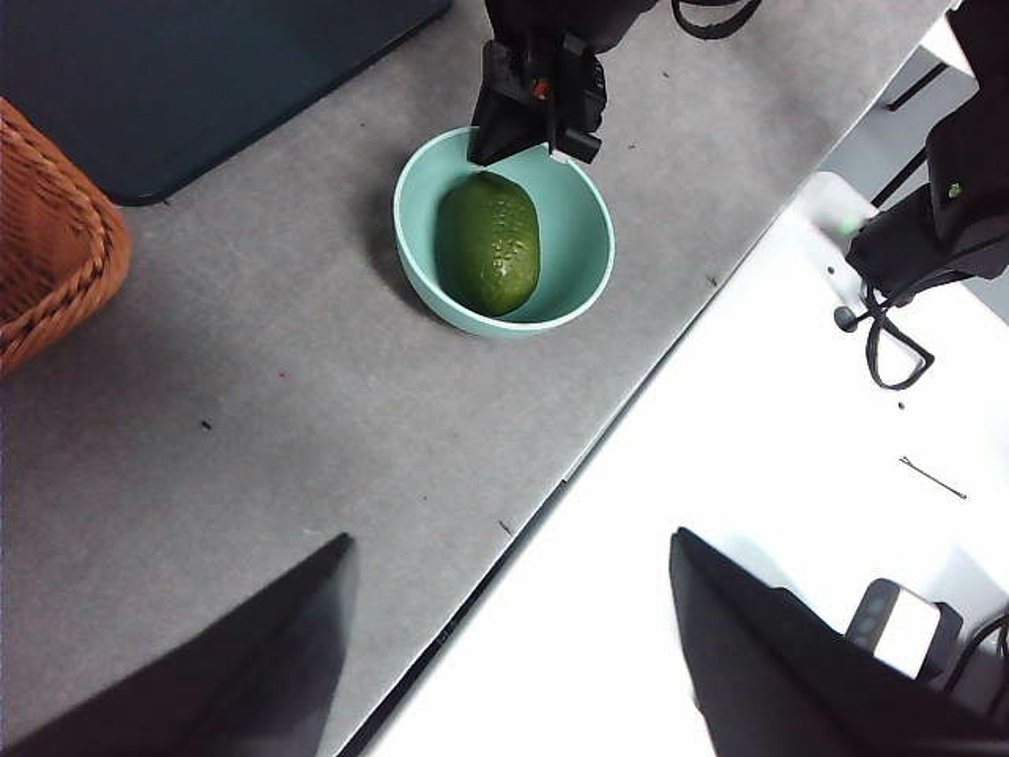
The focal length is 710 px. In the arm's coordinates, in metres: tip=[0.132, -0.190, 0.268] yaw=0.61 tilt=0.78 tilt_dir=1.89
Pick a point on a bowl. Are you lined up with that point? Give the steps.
Bowl: at (576, 254)
Spot straight below the gripper: (379, 629)
Gap right in the image ≈ 0.095 m
Gap up in the image ≈ 0.202 m
Image right, in the arm's axes = (cos(yaw), sin(yaw)) = (cos(0.61), sin(0.61)) = (0.820, 0.573)
Image up, in the arm's axes = (-sin(yaw), cos(yaw)) = (-0.573, 0.820)
Move = gap right × image right + gap up × image up = 0.095 × (0.820, 0.573) + 0.202 × (-0.573, 0.820) = (-0.038, 0.220) m
Goal = tip + move = (0.132, -0.190) + (-0.038, 0.220) = (0.094, 0.030) m
Distance to move = √((-0.038)² + 0.220²) = 0.223 m
Lined up (within 0.02 m)? 0.223 ≥ 0.02, so no
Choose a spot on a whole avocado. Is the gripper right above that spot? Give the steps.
Whole avocado: at (489, 240)
Spot straight below the gripper: (379, 629)
Gap right in the image ≈ 0.039 m
Gap up in the image ≈ 0.188 m
Image right, in the arm's axes = (cos(yaw), sin(yaw)) = (cos(0.61), sin(0.61)) = (0.820, 0.573)
Image up, in the arm's axes = (-sin(yaw), cos(yaw)) = (-0.573, 0.820)
Move = gap right × image right + gap up × image up = 0.039 × (0.820, 0.573) + 0.188 × (-0.573, 0.820) = (-0.076, 0.177) m
Goal = tip + move = (0.132, -0.190) + (-0.076, 0.177) = (0.056, -0.013) m
Distance to move = √((-0.076)² + 0.177²) = 0.193 m
Lined up (within 0.02 m)? 0.193 ≥ 0.02, so no
